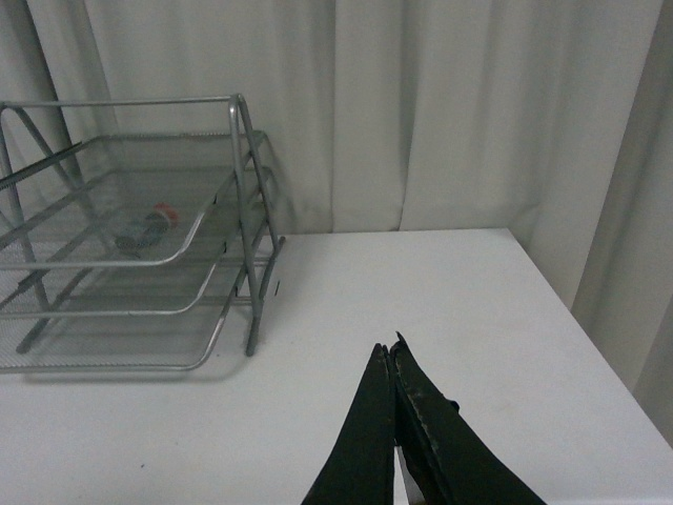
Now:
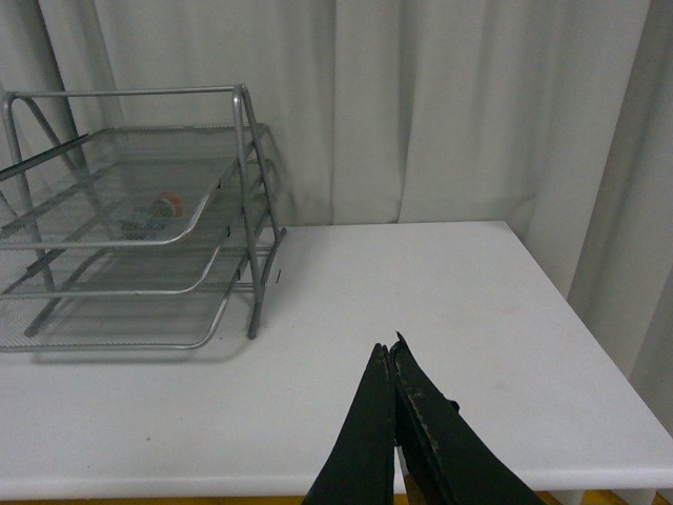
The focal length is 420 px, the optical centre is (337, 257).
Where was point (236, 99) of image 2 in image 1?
[232, 109]
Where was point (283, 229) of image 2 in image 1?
[282, 238]
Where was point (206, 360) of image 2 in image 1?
[203, 379]
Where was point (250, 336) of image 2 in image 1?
[248, 353]
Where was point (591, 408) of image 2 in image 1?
[600, 432]
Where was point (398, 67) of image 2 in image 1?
[399, 73]
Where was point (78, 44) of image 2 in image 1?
[70, 50]
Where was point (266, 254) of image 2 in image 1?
[264, 264]
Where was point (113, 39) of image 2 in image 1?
[105, 45]
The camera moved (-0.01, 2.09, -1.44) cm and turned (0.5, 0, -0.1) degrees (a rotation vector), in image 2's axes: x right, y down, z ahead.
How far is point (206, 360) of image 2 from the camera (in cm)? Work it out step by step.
Same point in image 1: (203, 379)
Lens distortion: small
Without the rotation = (203, 379) rotated by (-0.5, 0, 0.1) degrees = (202, 383)
Shift in y = 383 - 360 = 23 px
Pixels from centre = 383 - 257 = 126 px
Depth = (focal length × move down - pixels from centre × move ahead) / shift = (420 × 2.09 - 126 × (-1.44)) / 23 = (877.8 - (-181.44)) / 23 = 1059.24 / 23 = 46.1 cm
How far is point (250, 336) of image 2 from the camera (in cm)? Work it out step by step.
Same point in image 1: (248, 353)
Lens distortion: small
Without the rotation = (248, 353) rotated by (-0.5, 0, 0.1) degrees = (248, 357)
Shift in y = 357 - 336 = 21 px
Pixels from centre = 357 - 257 = 100 px
Depth = (focal length × move down - pixels from centre × move ahead) / shift = (420 × 2.09 - 100 × (-1.44)) / 21 = (877.8 - (-144)) / 21 = 1021.8 / 21 = 48.7 cm
